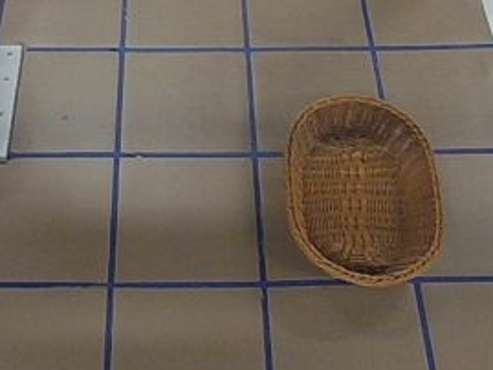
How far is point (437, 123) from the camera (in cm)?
121.6
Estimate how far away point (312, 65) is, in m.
1.28
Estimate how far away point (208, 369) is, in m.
1.00
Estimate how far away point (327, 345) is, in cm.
101.3
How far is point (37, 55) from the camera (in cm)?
129.9
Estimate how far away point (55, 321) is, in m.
1.03
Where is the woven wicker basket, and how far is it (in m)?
(363, 173), 1.141 m
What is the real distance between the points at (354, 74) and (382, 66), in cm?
5.7
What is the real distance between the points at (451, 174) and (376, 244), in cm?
20.5
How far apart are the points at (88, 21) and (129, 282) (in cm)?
56.8
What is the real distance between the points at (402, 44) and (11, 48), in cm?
75.4
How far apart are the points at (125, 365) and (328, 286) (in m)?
0.34
